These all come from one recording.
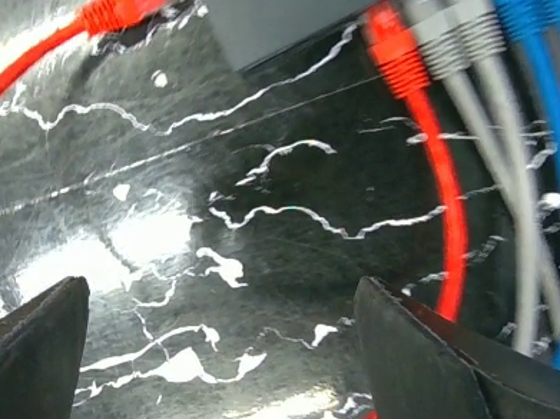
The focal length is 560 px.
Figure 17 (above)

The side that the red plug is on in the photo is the left.
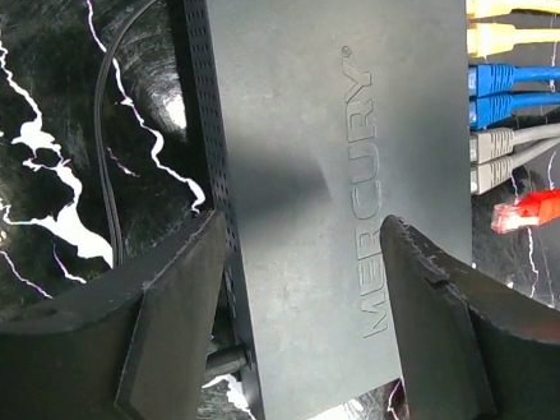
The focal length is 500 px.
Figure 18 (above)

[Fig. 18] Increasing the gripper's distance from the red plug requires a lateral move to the left.
